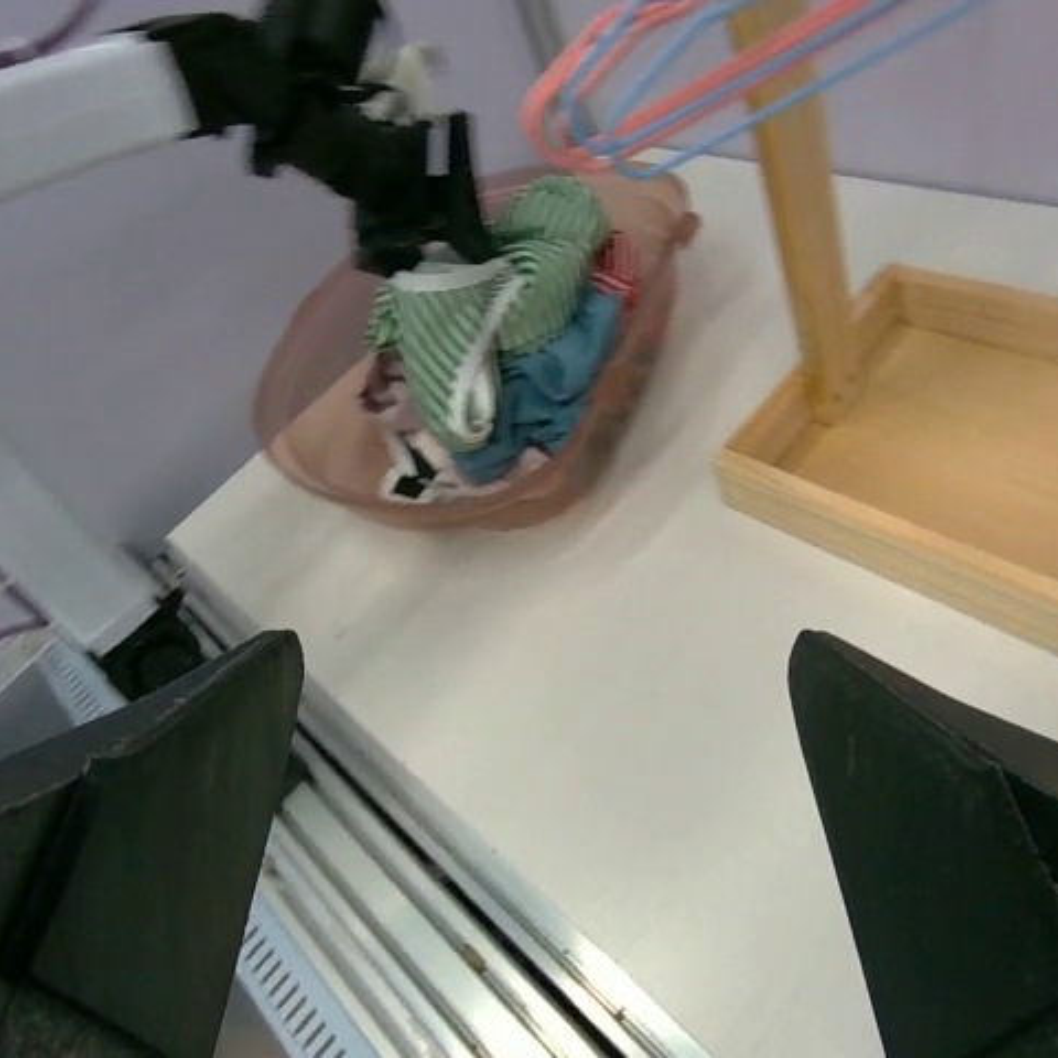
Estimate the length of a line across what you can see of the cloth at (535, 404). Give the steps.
True size ≈ 17.0 cm
Endpoints: (497, 477), (595, 291)
Apparent size = √((595 - 497)² + (477 - 291)²) = 210 px
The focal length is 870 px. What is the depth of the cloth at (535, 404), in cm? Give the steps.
Depth = focal length · true size / apparent size = 870 · 17.0 / 210 = 70.4 cm
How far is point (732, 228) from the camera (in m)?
0.870
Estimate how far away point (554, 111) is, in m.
0.346
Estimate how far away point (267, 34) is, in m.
0.500
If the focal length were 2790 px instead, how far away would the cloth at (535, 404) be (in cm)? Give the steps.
Depth = focal length · true size / apparent size = 2790 · 17.0 / 210 = 225.9 cm
